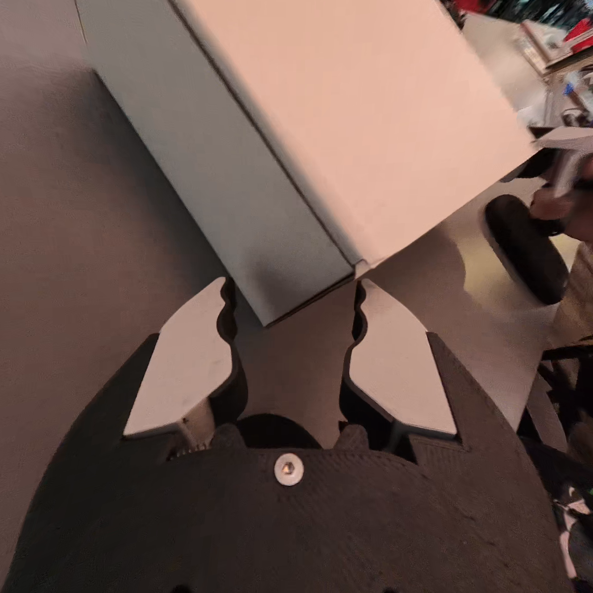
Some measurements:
1. Measure the spot at pixel (304, 95) to the white cardboard box located at (337, 112), straight line. Use mm. No need to be exact.
about 16 mm
2. Measure the spot at pixel (448, 425) to the black chair armrest located at (526, 250), straight line. Use mm. No need to be exact.
about 442 mm
3. Measure the grey table located at (57, 224) to the spot at pixel (429, 35), straight line. Use mm. No need to be exact.
about 290 mm
4. Measure the spot at pixel (439, 197) to the spot at pixel (542, 88), straight line. Use mm. No need to be exact.
about 1566 mm
5. Measure the spot at pixel (247, 143) to the spot at pixel (127, 106), straight line. Use mm. No need to be exact.
about 128 mm
6. I'm trying to tell which is farther from the camera, the grey table located at (57, 224) or the white cardboard box located at (337, 112).
the grey table
